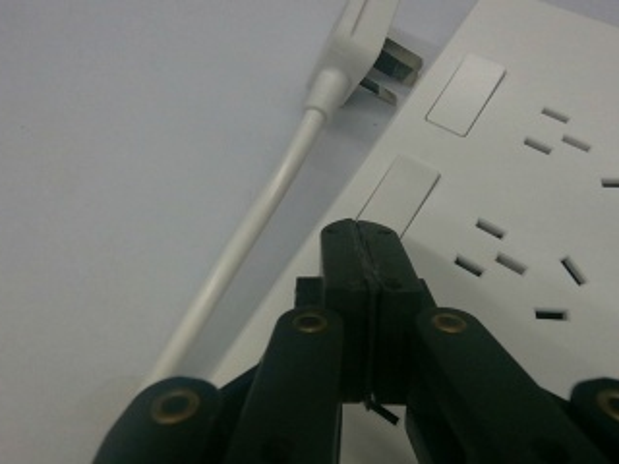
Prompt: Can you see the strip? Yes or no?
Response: yes

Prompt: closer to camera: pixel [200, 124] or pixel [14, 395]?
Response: pixel [14, 395]

